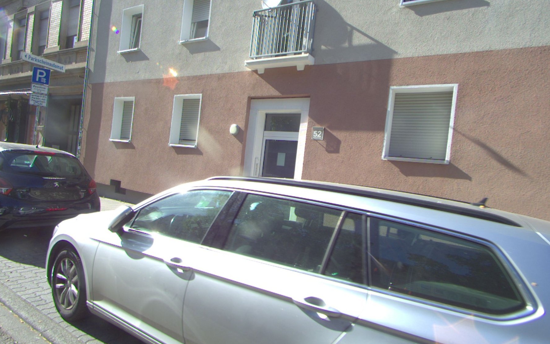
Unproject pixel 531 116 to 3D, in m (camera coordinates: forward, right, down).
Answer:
(4.67, 3.91, -0.81)

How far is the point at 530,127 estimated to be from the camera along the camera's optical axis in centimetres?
467

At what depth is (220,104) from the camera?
7816mm

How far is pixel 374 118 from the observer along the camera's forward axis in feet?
19.2

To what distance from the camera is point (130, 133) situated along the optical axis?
9.73 m

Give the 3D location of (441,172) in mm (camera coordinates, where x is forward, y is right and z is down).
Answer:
(5204, 2839, 5)

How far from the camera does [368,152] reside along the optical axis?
5838 mm

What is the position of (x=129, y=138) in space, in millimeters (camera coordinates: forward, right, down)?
(9721, -4653, -1024)

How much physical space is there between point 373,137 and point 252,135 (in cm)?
293

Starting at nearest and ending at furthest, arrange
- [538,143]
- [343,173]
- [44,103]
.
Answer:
1. [538,143]
2. [343,173]
3. [44,103]

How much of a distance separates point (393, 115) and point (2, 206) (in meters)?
6.57

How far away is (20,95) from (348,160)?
51.1 feet

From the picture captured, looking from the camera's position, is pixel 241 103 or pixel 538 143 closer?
pixel 538 143

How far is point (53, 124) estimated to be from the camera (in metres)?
12.8

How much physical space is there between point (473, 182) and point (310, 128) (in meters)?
3.07

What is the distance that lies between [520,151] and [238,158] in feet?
17.7

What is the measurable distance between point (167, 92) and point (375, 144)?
20.0ft

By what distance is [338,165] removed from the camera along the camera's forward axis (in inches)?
241

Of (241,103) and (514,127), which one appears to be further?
(241,103)

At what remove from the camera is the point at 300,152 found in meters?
6.74

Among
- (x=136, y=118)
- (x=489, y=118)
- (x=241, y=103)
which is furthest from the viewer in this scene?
(x=136, y=118)

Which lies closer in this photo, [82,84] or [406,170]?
[406,170]

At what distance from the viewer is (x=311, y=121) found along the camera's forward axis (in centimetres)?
648
